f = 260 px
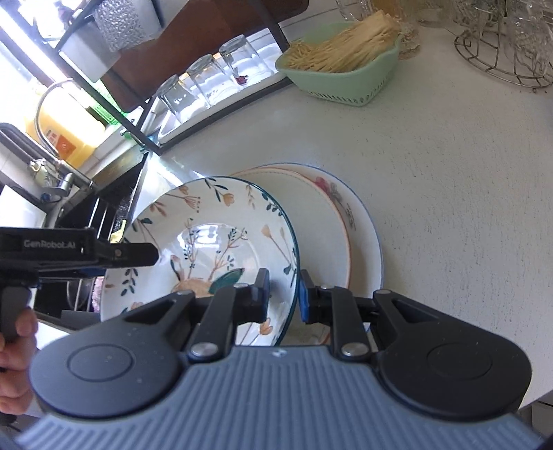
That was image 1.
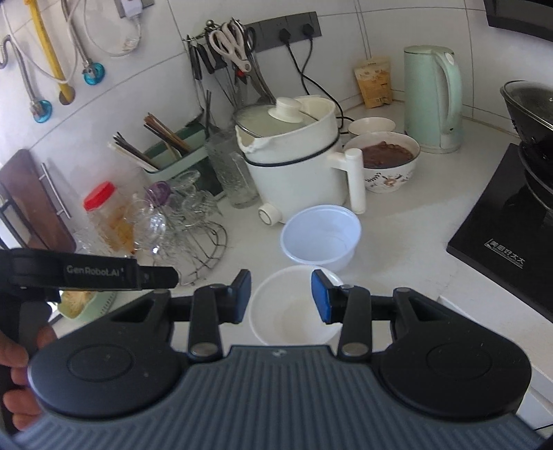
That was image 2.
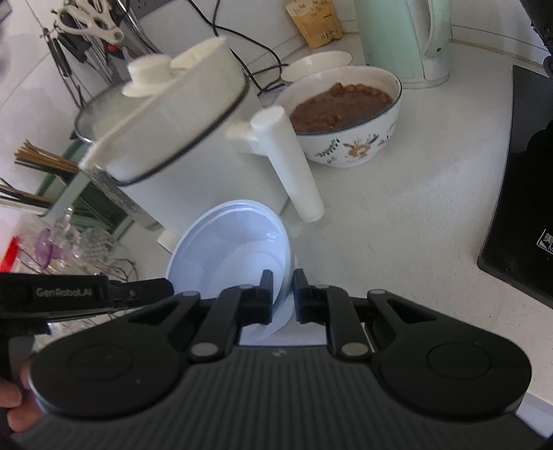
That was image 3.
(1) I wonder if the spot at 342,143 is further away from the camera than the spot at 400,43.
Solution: No
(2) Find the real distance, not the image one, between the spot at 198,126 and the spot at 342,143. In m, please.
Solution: About 0.127 meters
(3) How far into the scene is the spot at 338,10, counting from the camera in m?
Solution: About 0.532 meters
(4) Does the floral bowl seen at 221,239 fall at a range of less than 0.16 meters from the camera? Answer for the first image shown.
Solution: No
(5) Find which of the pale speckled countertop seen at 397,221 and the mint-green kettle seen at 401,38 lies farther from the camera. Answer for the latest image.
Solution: The mint-green kettle
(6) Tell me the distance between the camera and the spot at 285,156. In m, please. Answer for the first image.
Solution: About 0.283 meters
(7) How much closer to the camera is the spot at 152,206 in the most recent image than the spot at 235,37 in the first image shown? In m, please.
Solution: 0.128 meters
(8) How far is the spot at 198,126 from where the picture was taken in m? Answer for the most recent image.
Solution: About 0.172 meters
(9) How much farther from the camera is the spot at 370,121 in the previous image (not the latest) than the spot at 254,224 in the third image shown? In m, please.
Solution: 0.386 meters
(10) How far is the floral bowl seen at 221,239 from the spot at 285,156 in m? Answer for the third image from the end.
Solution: About 0.128 meters
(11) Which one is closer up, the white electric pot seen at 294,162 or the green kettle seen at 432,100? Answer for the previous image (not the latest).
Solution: The white electric pot
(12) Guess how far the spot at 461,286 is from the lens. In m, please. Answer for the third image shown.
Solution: About 0.162 meters
